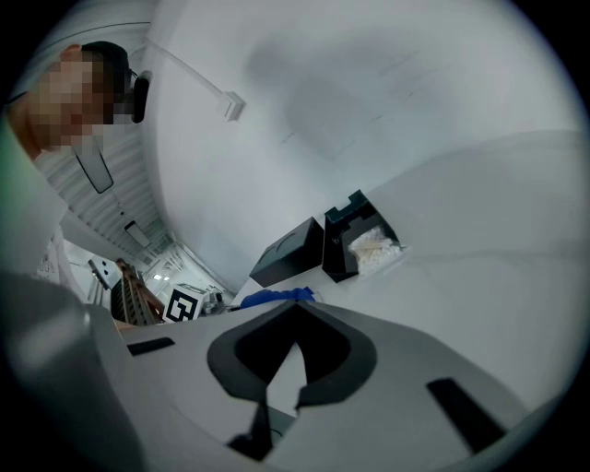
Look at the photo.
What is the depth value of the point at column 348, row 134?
Looks like 34.2 centimetres.

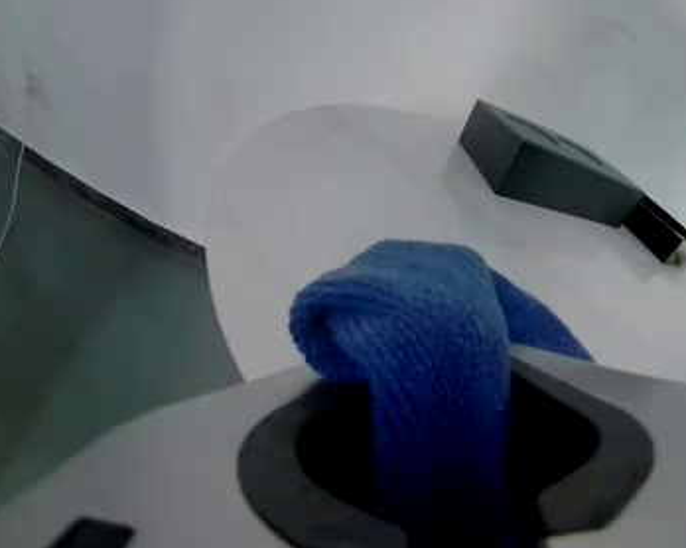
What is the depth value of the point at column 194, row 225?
Looks like 98.7 centimetres.

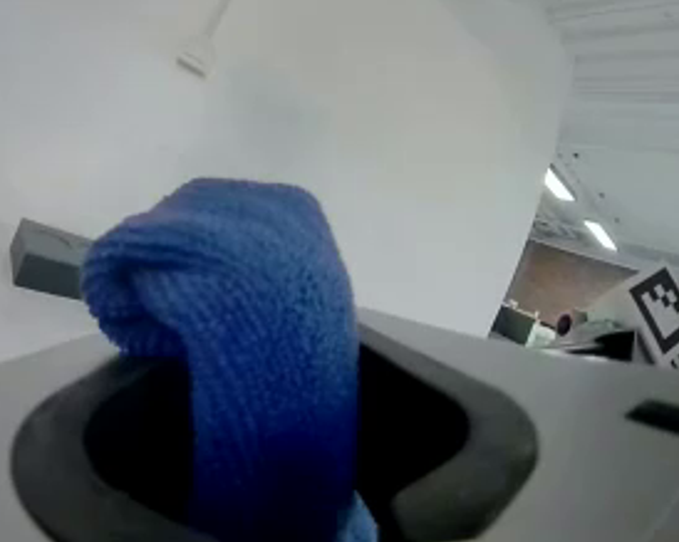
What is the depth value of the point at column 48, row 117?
Looks like 66.3 centimetres.

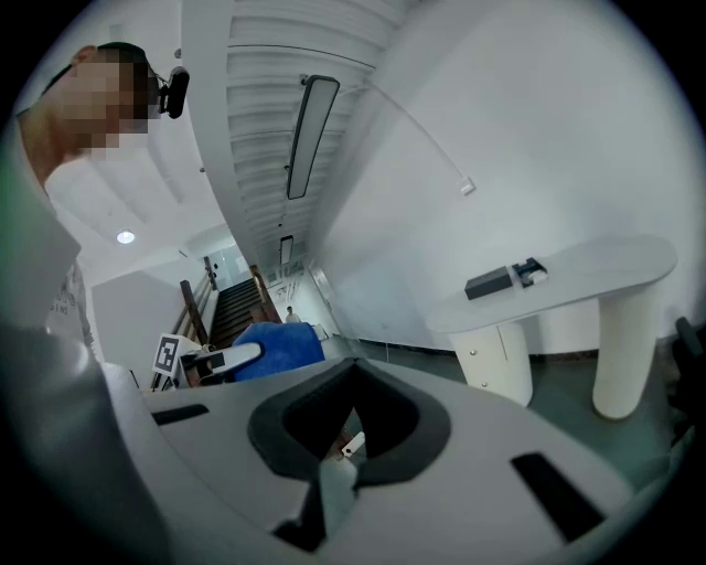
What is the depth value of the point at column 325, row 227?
Looks like 269.4 centimetres.

